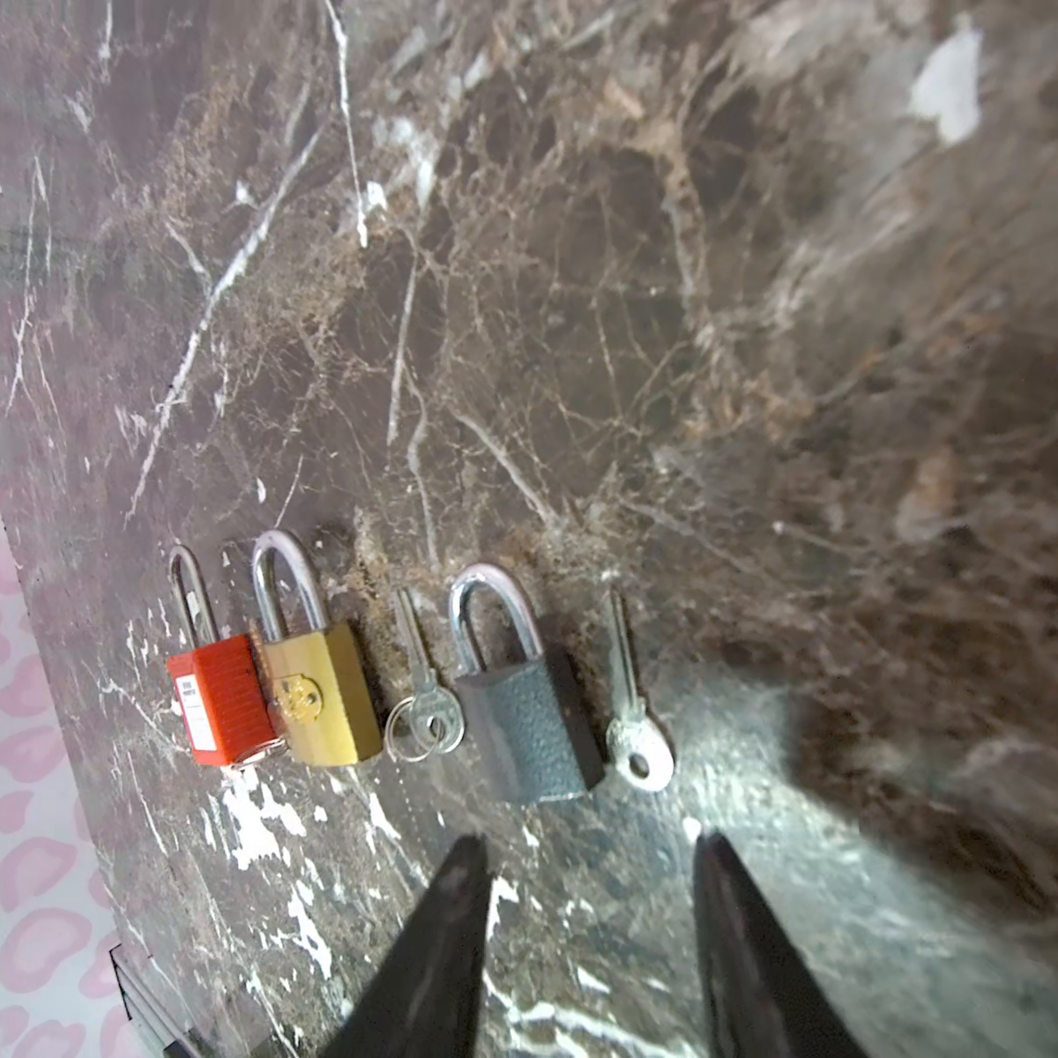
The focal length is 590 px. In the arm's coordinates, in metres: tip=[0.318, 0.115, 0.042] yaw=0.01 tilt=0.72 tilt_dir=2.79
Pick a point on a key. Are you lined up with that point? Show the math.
Key: at (640, 751)
Where the gripper would land if it went straight down: (682, 769)
Offset right in the image ≈ -0.009 m
Offset up in the image ≈ 0.000 m
Image right, in the arm's axes = (cos(yaw), sin(yaw)) = (cos(0.01), sin(0.01)) = (1.000, 0.010)
Image up, in the arm's axes = (-sin(yaw), cos(yaw)) = (-0.010, 1.000)
Move = offset right * image right + offset up * image up = -0.009 * (1.000, 0.010) + 0.000 * (-0.010, 1.000) = (-0.009, 0.000) m
Target = tip + move = (0.318, 0.115) + (-0.009, 0.000) = (0.309, 0.115) m
Distance to move = sqrt((-0.009)^2 + 0.000^2) = 0.009 m
Lined up (within 0.02 m)? 0.009 < 0.02, so yes
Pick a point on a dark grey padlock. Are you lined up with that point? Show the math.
Dark grey padlock: at (529, 721)
Where the gripper would land if it went straight down: (682, 769)
Offset right in the image ≈ -0.030 m
Offset up in the image ≈ 0.005 m
Image right, in the arm's axes = (cos(yaw), sin(yaw)) = (cos(0.01), sin(0.01)) = (1.000, 0.010)
Image up, in the arm's axes = (-sin(yaw), cos(yaw)) = (-0.010, 1.000)
Move = offset right * image right + offset up * image up = -0.030 * (1.000, 0.010) + 0.005 * (-0.010, 1.000) = (-0.030, 0.005) m
Target = tip + move = (0.318, 0.115) + (-0.030, 0.005) = (0.288, 0.120) m
Distance to move = sqrt((-0.030)^2 + 0.005^2) = 0.030 m
Lined up (within 0.02 m)? 0.030 >= 0.02, so no
